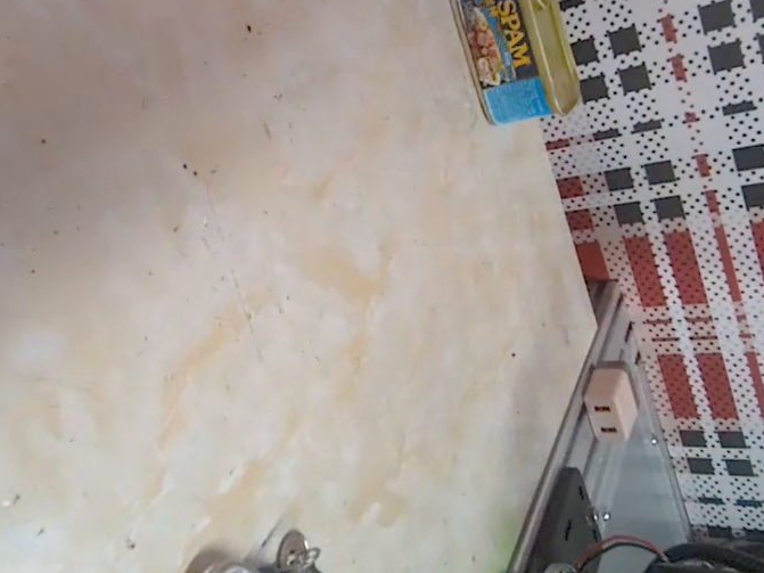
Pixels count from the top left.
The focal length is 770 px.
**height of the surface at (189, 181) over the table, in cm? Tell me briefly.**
Its height is 0.0 cm.

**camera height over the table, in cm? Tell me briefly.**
It's 21.2 cm up.

